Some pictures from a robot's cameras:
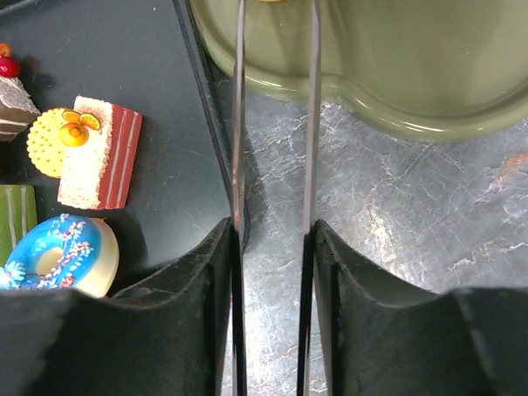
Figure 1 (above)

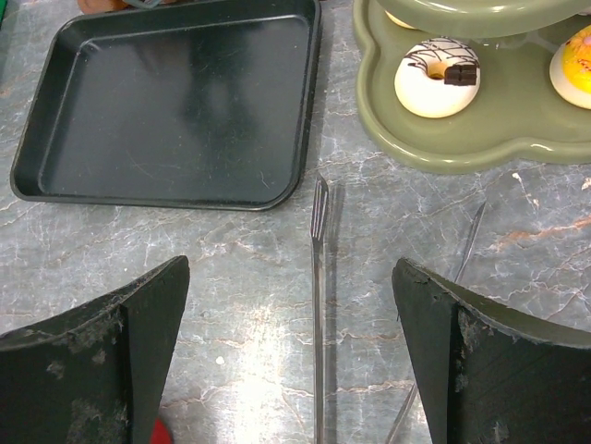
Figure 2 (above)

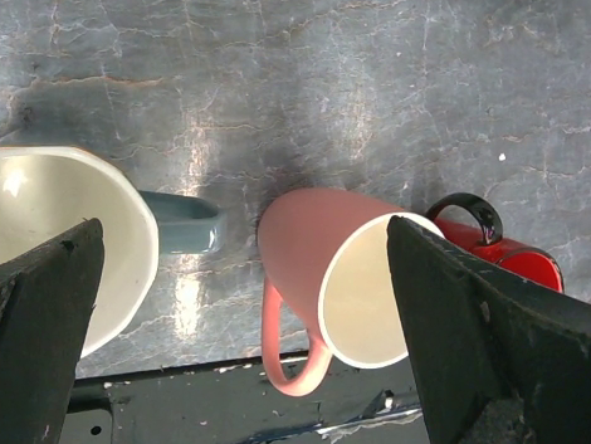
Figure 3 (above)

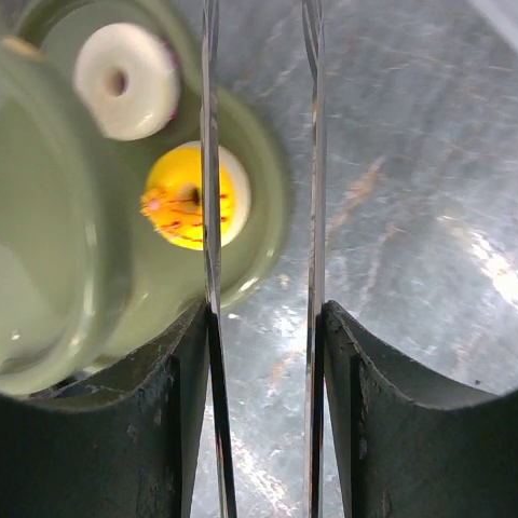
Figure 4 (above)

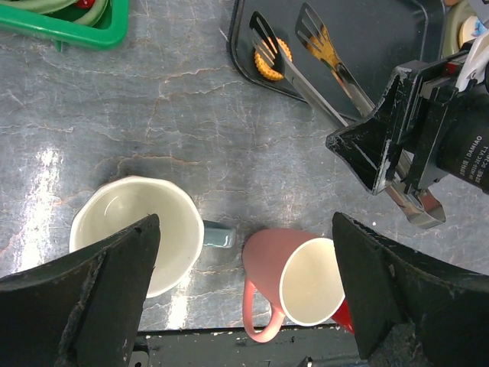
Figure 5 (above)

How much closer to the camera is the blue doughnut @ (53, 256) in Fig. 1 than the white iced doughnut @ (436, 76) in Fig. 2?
3.4 in.

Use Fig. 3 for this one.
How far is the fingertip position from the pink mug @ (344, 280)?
Around 6.2 in.

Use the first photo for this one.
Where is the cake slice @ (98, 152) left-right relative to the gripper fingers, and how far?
Left 4.1 in.

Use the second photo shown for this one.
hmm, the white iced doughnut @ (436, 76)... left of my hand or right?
Right.

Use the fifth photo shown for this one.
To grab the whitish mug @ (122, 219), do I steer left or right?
Left.

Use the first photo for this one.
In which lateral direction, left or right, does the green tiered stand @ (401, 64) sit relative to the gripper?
Right.

